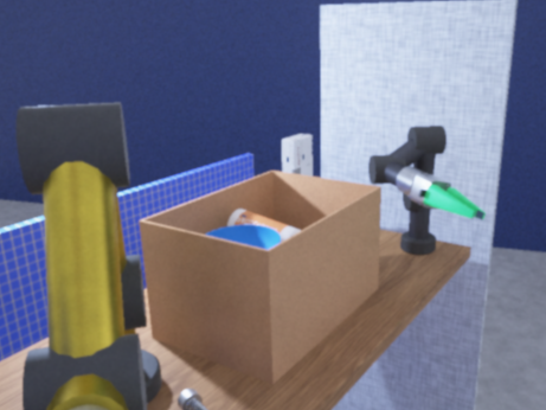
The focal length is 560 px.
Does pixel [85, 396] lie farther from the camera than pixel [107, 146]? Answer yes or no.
No.

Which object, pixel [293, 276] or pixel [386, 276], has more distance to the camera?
Pixel [386, 276].

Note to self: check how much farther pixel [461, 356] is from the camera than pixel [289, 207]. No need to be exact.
0.39 m.

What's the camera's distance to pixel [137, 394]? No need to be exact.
0.60 m.

